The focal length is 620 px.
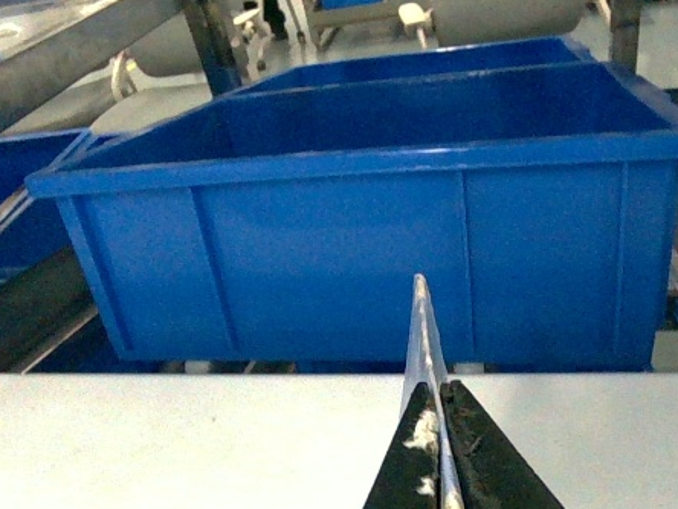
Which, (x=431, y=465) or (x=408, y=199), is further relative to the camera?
(x=408, y=199)

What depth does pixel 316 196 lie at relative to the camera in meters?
0.418

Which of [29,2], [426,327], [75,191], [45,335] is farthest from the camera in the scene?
[29,2]

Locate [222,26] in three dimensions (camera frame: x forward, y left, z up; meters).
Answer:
(1.031, 0.189, 0.374)

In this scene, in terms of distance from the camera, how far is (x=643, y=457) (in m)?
0.308

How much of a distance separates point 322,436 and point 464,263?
149mm

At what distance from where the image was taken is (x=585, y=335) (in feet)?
1.375

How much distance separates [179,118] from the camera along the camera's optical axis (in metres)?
0.672

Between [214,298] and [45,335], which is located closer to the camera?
[214,298]

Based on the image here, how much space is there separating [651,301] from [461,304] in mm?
126

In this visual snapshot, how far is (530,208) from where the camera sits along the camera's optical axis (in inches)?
15.27

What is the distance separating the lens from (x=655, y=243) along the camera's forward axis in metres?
0.380

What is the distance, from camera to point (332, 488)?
0.335 meters

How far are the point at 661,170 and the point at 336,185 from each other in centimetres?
20.3

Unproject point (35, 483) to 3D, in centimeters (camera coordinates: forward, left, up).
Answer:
(38.4, 18.4, -14.0)

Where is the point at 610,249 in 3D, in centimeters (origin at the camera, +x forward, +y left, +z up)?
(38.8, -17.6, 0.3)

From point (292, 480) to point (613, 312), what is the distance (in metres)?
0.238

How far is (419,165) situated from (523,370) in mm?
177

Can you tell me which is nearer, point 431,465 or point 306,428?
point 431,465

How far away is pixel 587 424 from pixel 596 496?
45 millimetres

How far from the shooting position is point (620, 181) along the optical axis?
367 millimetres

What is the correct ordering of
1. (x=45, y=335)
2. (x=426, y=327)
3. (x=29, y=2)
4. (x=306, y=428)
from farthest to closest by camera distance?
(x=29, y=2)
(x=45, y=335)
(x=306, y=428)
(x=426, y=327)

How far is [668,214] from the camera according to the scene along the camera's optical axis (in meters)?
0.371
